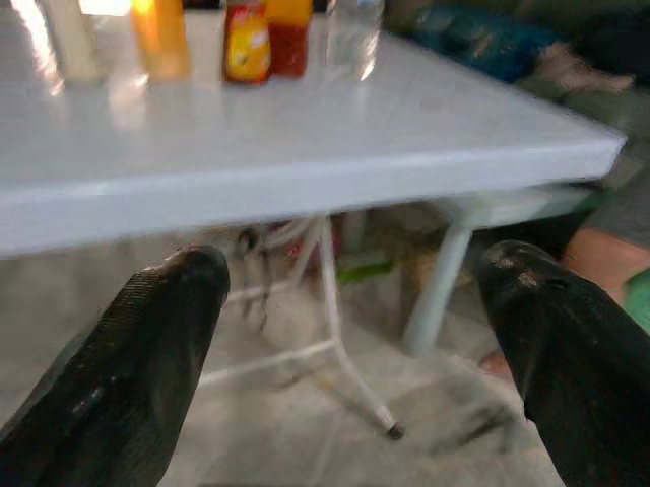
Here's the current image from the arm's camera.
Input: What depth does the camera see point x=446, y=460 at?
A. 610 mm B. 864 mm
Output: B. 864 mm
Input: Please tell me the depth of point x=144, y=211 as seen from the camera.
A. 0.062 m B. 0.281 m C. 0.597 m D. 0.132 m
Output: B. 0.281 m
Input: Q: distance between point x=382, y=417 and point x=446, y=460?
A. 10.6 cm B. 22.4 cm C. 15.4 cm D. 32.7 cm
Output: C. 15.4 cm
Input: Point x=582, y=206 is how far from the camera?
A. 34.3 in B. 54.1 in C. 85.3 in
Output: A. 34.3 in
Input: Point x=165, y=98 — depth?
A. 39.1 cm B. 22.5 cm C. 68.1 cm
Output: A. 39.1 cm
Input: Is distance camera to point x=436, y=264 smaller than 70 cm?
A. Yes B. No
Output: B. No
